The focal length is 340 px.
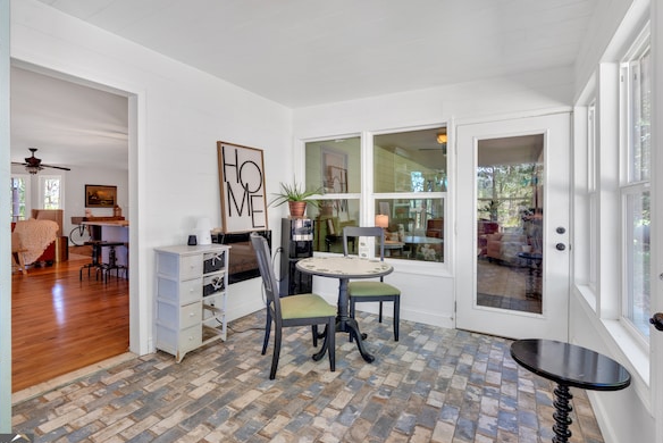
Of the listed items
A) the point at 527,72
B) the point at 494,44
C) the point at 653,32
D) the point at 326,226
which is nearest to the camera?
the point at 653,32

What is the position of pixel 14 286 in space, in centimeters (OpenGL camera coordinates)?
(-457, -94, -479)

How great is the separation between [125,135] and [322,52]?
14.9 feet

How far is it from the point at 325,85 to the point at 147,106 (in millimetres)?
1730

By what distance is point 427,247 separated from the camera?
12.2 ft

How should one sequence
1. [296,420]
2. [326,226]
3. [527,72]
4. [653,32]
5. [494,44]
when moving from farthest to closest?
[326,226]
[527,72]
[494,44]
[296,420]
[653,32]

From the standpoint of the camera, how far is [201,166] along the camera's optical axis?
3.21 meters

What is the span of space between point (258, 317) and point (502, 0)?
342cm

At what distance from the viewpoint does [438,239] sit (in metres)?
3.65

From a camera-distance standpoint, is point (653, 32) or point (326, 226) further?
point (326, 226)

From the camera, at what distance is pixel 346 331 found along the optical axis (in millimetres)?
2920

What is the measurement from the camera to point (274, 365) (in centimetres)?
240

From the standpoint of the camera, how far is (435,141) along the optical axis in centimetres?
361

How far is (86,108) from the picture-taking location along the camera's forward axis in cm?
422

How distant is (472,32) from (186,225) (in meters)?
2.82

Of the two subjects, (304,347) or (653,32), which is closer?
(653,32)

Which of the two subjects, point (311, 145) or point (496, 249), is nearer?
point (496, 249)

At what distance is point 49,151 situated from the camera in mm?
7205

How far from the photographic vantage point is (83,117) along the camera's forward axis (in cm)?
462

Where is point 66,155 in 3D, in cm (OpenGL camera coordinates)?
(-617, 155, -770)

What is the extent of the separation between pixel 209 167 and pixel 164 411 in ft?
6.92

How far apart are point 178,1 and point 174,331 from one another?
7.68 ft

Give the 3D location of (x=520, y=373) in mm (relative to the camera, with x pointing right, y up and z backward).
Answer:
(1402, -1125, -2563)
